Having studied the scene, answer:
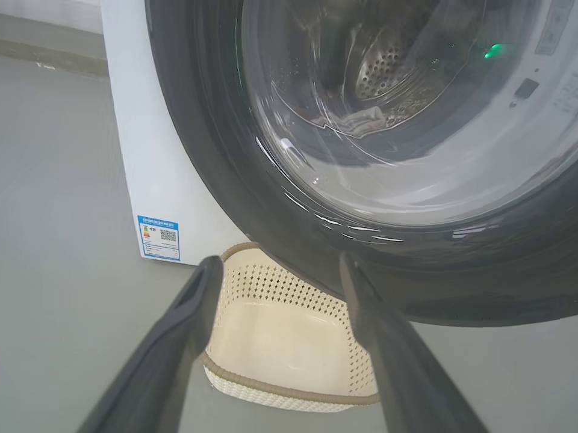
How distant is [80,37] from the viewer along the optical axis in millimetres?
860

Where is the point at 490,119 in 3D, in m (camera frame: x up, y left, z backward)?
(0.126, -0.263, -0.373)

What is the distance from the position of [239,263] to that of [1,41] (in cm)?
98.5

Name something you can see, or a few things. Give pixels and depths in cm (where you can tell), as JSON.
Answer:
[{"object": "blue label sticker", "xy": [159, 237], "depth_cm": 50.8}, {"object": "basket", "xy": [291, 391]}]

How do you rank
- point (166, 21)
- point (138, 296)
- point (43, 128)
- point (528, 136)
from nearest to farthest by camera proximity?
1. point (166, 21)
2. point (528, 136)
3. point (138, 296)
4. point (43, 128)

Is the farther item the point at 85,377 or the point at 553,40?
the point at 85,377

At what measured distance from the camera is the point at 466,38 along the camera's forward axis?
1.036 ft

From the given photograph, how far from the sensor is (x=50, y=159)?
2.165ft

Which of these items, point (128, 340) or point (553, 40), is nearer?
point (553, 40)

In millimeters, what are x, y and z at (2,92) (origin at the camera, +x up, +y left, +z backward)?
(333, 769, -747)

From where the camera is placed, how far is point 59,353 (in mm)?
427

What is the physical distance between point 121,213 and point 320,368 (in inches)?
19.49

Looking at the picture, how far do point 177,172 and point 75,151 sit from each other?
1.525ft

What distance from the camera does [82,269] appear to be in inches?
20.66

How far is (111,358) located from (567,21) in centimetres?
72.1

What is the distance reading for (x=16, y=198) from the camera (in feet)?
1.904

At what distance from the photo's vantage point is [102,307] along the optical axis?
487 mm

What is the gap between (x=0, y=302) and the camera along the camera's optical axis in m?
0.451
